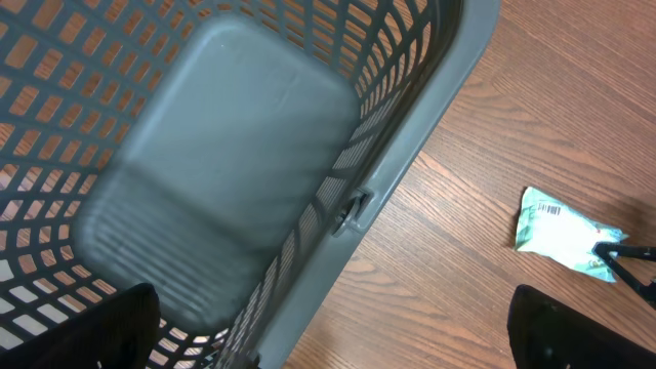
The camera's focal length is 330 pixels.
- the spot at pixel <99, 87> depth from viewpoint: 33 cm
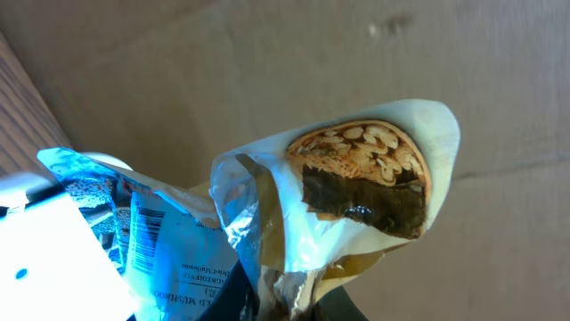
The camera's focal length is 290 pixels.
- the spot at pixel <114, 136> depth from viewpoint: 21 cm
